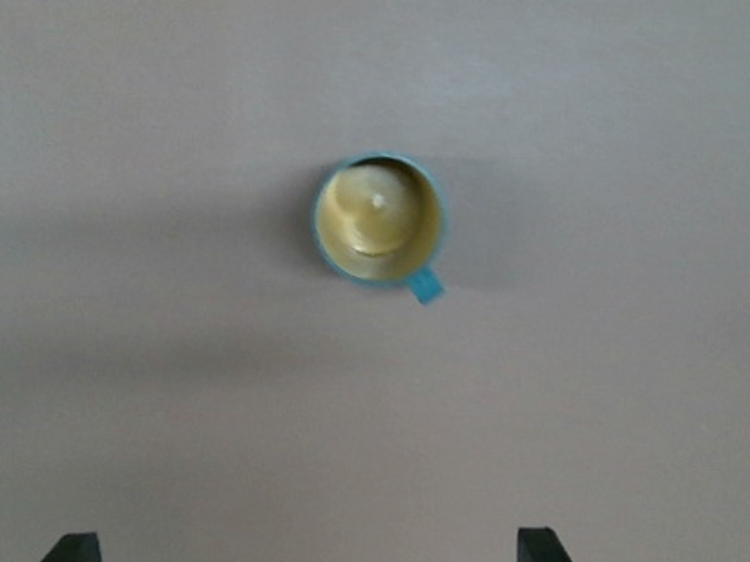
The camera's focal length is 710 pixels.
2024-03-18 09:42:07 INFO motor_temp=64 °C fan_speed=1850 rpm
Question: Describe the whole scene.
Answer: A blue cup with a yellowish interior sits on a plain grey surface, seen from above. Its handle points toward the lower right, and soft shadows fall on the surface. Two dark gripper tips show at the bottom edge.

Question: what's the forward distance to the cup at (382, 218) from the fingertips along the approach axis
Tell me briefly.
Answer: The cup at (382, 218): 37.6 cm.

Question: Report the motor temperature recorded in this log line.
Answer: The motor temperature is 64 °C.

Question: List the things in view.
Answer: A cup, a plain grey surface and two dark gripper tips are in view.

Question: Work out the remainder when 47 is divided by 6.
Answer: The remainder is 5.

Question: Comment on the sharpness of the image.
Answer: Slightly soft and blurry.

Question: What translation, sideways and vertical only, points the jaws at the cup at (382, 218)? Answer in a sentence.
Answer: I'd say 3.3 cm to the right and 6.7 cm up.

